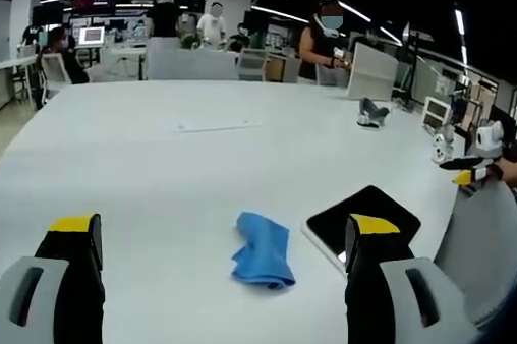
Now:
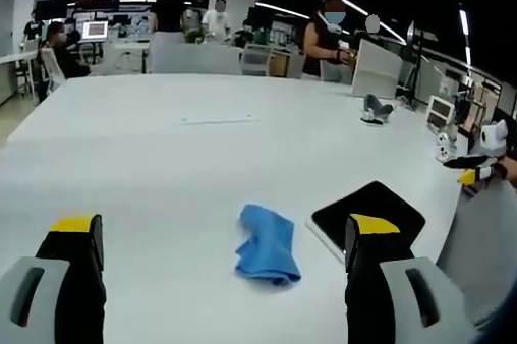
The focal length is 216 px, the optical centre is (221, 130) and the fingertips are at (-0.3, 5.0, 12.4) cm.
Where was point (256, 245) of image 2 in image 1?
[252, 252]
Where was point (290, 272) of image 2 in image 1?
[285, 277]
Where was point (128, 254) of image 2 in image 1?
[127, 259]
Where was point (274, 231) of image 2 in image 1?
[269, 237]
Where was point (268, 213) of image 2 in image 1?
[263, 220]
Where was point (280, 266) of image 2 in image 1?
[275, 271]
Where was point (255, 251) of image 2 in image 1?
[251, 257]
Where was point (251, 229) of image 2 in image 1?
[247, 236]
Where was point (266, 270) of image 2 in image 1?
[261, 275]
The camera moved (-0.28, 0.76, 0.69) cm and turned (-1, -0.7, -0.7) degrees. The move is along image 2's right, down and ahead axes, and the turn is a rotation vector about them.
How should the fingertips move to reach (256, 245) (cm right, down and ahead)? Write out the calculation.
In image 1: (252, 252)
Lens distortion: too large to triangulate
Depth ≈ 23.1 cm
Right of the camera ≈ 4.2 cm
Down from the camera ≈ 13.9 cm
From the fingertips = (right, down, depth) - fingertips = (4.2, 13.9, 23.1) - (-0.3, 5.0, 12.4) = (4.5, 8.9, 10.7) cm
If I closed now, would that point be between the fingertips? no
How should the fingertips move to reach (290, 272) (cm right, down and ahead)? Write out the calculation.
In image 1: (285, 277)
Lens distortion: too large to triangulate
Depth ≈ 18.6 cm
Right of the camera ≈ 7.3 cm
Down from the camera ≈ 15.2 cm
From the fingertips = (right, down, depth) - fingertips = (7.3, 15.2, 18.6) - (-0.3, 5.0, 12.4) = (7.6, 10.2, 6.2) cm
If I closed now, would that point be between the fingertips? no
